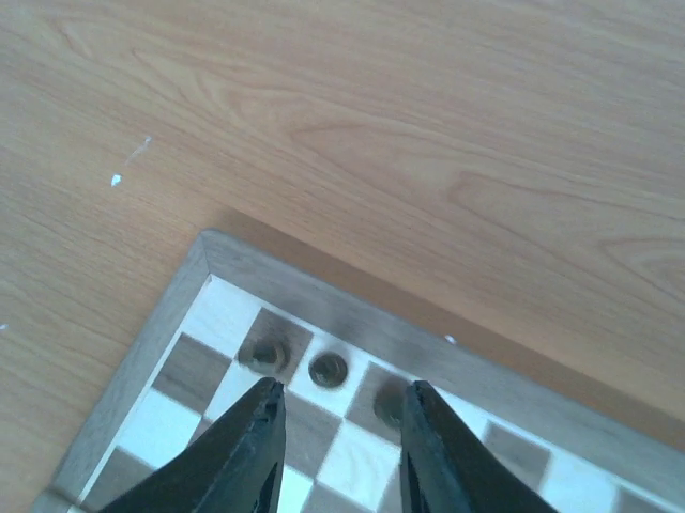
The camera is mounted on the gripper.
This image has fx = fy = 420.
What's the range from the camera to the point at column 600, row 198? 248 mm.
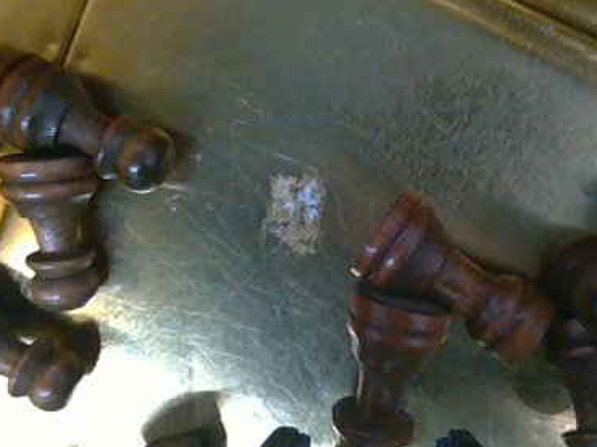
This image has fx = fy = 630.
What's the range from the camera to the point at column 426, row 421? 115 mm.
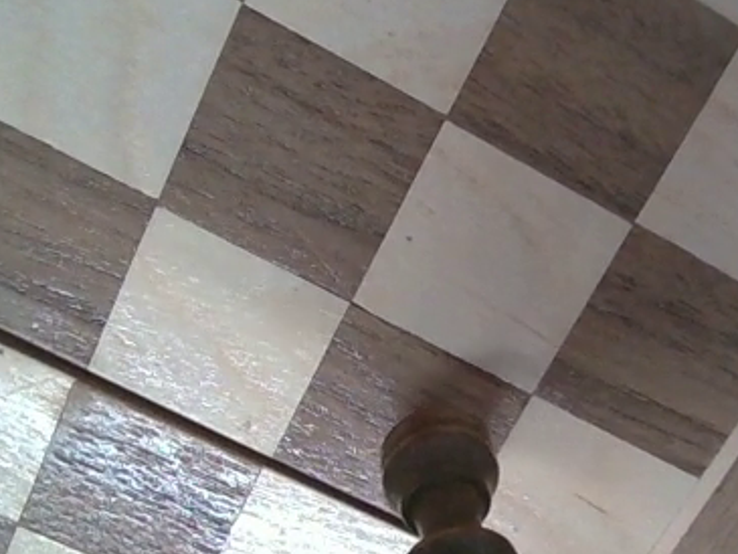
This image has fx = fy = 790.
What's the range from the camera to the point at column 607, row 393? 117 mm.
